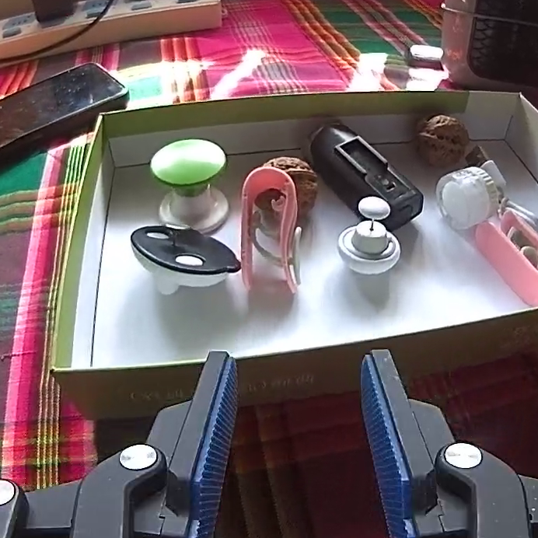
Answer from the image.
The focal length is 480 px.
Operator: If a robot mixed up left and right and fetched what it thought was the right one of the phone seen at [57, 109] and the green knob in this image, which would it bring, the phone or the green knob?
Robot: the phone
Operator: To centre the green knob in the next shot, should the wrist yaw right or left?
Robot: left
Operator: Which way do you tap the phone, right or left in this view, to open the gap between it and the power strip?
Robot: left
